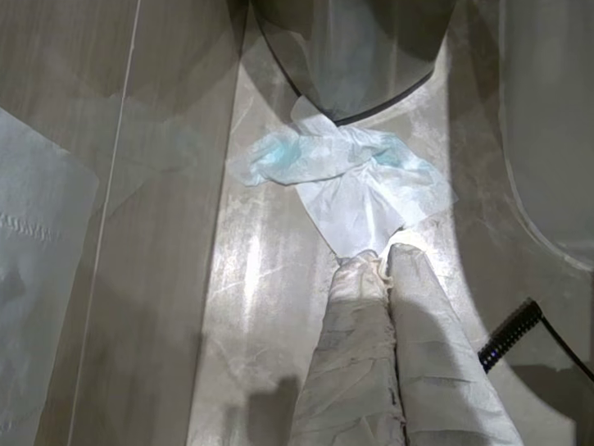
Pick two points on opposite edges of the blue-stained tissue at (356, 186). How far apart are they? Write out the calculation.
Real span ≈ 20.3 cm
Edge pixels: (281, 129), (408, 227)
Span in pixels = sqrt((408 - 281)^2 + (227 - 129)^2) = 160 px
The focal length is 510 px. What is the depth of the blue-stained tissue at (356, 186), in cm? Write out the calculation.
Distance from the camera = focal length * real span / span in pixels = 510 * 20.3 / 160 = 64.7 cm
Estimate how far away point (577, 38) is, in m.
0.47
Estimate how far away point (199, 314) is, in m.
0.61
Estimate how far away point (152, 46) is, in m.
0.42
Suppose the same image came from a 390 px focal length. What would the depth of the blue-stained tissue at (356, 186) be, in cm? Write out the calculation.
Distance from the camera = focal length * real span / span in pixels = 390 * 20.3 / 160 = 49.5 cm
